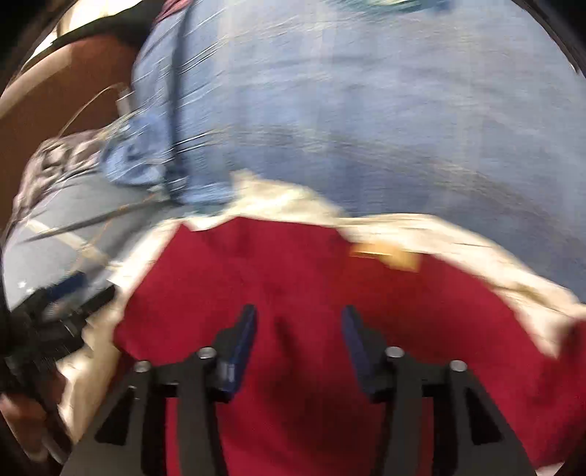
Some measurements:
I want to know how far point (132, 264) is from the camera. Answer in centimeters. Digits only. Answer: 25.5
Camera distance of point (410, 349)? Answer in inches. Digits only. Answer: 5.5
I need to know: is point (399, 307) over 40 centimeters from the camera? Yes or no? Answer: no
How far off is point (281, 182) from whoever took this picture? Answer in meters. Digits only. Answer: 0.267
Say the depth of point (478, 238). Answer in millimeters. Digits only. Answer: 177
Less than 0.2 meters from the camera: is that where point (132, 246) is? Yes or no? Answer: no
